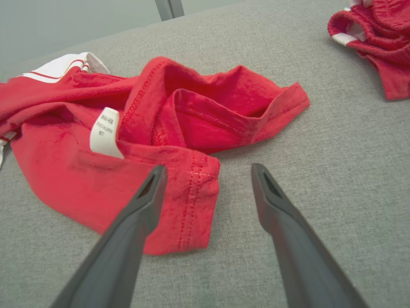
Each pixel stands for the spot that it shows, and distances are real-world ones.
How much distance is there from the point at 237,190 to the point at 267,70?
13.7cm

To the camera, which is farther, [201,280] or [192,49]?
[192,49]

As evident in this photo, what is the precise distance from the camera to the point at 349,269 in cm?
12.7

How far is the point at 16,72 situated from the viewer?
37.1 cm

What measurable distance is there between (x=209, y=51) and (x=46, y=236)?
25.9 centimetres

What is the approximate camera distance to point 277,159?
16.6 centimetres

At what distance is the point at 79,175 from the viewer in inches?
6.31

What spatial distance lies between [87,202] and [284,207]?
0.448 ft

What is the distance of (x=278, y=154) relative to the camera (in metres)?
0.168

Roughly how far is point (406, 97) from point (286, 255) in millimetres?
191

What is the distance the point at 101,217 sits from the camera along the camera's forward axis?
0.143m

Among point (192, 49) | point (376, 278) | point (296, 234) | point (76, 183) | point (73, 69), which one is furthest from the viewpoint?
point (192, 49)

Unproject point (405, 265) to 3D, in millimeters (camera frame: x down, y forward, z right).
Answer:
(67, 123, 121)

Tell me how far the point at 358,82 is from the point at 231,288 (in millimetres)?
204

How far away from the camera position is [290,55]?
0.231 m

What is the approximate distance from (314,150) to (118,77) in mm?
205

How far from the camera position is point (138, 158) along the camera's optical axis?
0.426 feet

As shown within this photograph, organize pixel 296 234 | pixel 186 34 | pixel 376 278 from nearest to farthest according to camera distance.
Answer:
pixel 296 234 → pixel 376 278 → pixel 186 34

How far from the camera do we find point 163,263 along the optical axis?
148 millimetres

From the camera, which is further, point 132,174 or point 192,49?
point 192,49

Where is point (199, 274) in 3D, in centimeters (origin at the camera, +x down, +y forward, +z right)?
(8.2, 14.2, -0.3)

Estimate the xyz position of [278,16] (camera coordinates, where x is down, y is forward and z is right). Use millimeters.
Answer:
(-194, 295, 104)

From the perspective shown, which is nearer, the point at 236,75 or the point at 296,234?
the point at 296,234
